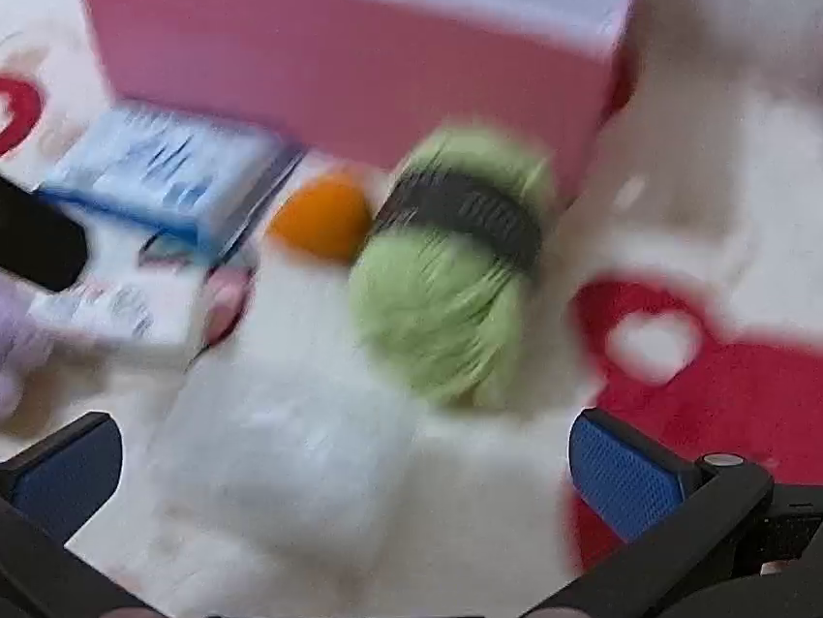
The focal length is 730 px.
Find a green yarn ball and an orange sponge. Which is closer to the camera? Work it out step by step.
Green yarn ball: at (450, 283), depth: about 26.5 cm
Orange sponge: at (321, 220), depth: about 33.2 cm
Depths: 26.5 < 33.2
Closer: green yarn ball
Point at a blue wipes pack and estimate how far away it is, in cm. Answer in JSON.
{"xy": [174, 171], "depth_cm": 36.0}
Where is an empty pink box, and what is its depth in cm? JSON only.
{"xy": [349, 41], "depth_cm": 32.7}
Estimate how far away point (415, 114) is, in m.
0.35
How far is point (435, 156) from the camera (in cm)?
30.5
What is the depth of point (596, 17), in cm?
47.2
